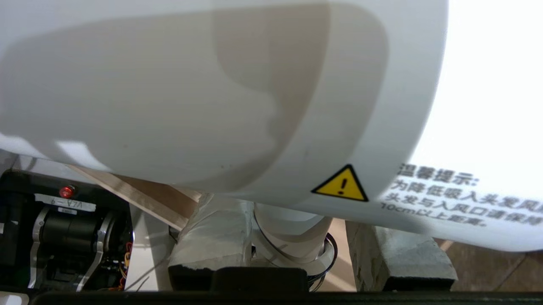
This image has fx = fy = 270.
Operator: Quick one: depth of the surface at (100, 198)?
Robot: ~0.563 metres.
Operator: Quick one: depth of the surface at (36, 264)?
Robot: ~0.590 metres.
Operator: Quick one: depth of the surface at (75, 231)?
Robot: ~0.575 metres.
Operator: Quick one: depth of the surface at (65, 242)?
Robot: ~0.577 metres.
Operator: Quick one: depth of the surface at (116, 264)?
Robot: ~0.631 metres.
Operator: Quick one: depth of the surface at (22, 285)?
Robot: ~0.593 metres.
